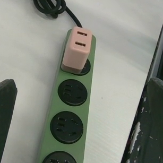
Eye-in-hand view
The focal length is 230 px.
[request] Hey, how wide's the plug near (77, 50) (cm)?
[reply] Approximately 2.8 centimetres.
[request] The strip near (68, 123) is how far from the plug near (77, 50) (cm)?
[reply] I get 8.2 centimetres.
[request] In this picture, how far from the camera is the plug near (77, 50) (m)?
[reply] 0.262 metres from the camera.
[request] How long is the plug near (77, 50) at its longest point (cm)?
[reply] Looks like 5.7 centimetres.
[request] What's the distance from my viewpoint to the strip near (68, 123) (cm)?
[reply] The strip near (68, 123) sits about 25.0 centimetres away.
